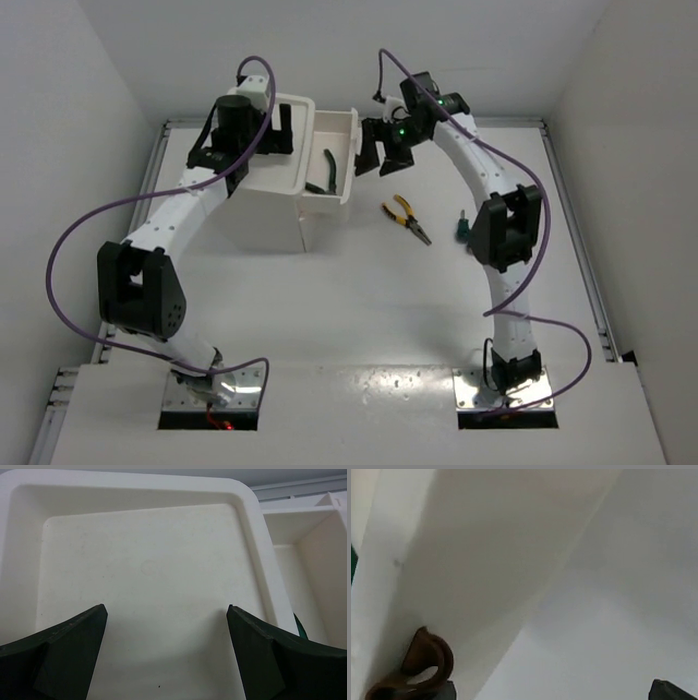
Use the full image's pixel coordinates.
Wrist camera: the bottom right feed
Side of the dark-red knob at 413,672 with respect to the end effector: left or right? left
